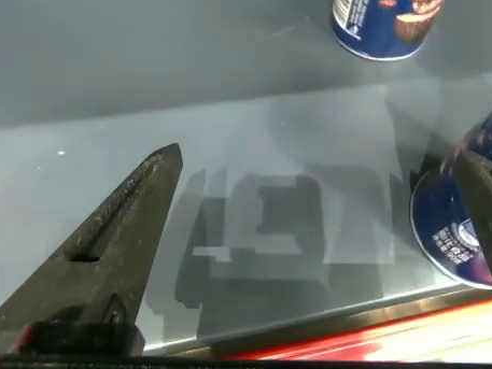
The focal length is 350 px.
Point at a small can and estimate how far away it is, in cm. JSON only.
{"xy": [383, 10], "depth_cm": 19.7}
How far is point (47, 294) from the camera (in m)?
0.07
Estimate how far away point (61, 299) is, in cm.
7.0
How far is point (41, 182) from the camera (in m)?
0.18
